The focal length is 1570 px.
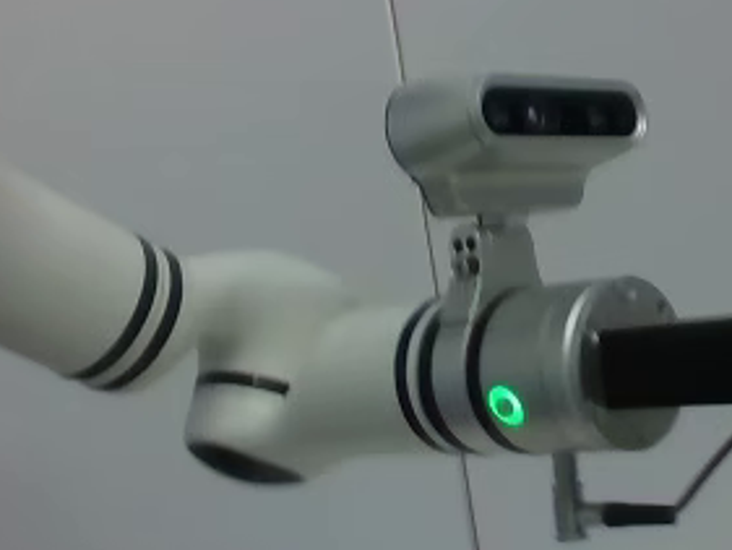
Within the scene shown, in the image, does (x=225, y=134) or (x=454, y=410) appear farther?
(x=225, y=134)

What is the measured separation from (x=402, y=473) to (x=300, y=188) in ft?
0.544

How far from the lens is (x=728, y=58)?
87.1 cm

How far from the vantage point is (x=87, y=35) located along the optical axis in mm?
848

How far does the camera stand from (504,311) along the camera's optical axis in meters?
0.523

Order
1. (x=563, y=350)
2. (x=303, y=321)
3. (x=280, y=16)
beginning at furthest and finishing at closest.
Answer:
1. (x=280, y=16)
2. (x=303, y=321)
3. (x=563, y=350)

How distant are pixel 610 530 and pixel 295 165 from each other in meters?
0.269

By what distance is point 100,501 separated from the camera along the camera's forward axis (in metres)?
0.859

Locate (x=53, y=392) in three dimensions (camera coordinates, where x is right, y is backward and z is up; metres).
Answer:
(-0.166, -0.855, -0.063)

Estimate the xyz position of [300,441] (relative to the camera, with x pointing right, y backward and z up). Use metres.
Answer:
(-0.024, -0.592, -0.063)

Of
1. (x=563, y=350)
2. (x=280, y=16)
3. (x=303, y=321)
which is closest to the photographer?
(x=563, y=350)

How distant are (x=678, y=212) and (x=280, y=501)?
0.896 feet

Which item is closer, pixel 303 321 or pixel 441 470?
pixel 303 321

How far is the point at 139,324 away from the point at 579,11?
15.39 inches

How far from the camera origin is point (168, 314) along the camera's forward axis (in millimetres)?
575

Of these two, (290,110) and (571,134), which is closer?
(571,134)

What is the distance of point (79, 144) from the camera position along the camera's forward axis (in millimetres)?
850

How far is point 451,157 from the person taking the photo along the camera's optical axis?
51.3 centimetres

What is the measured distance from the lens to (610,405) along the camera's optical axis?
0.492 m

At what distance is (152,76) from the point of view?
851 millimetres

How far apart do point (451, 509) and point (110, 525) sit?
0.607ft

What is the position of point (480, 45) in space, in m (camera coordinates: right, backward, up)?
(0.062, -0.861, 0.125)

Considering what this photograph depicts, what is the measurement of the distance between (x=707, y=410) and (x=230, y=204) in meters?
0.290
